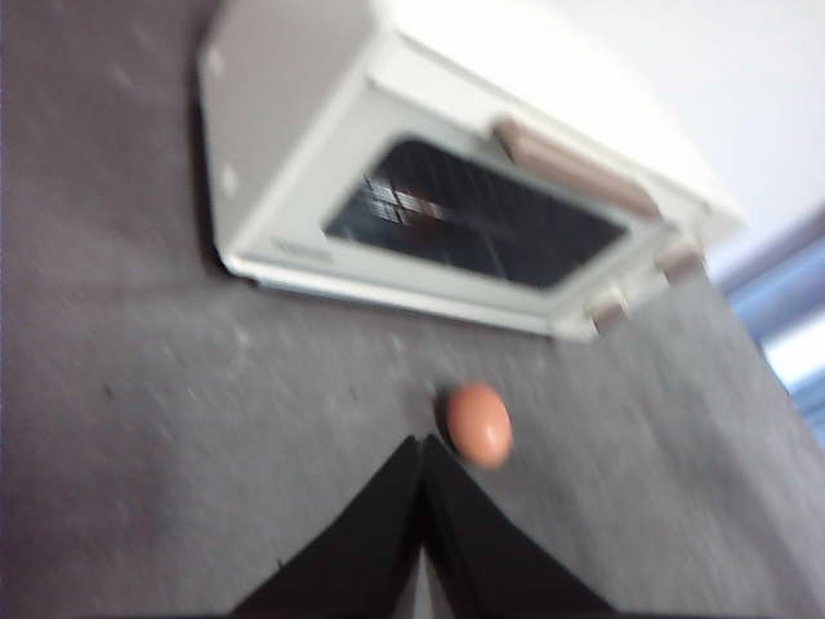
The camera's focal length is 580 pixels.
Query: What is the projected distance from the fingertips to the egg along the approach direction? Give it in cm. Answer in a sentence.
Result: To be level with the egg, the gripper must still advance 24.0 centimeters.
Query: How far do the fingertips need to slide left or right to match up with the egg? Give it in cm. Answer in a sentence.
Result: The arm's lateral step to align the jaws with the egg is 3.8 centimeters right.
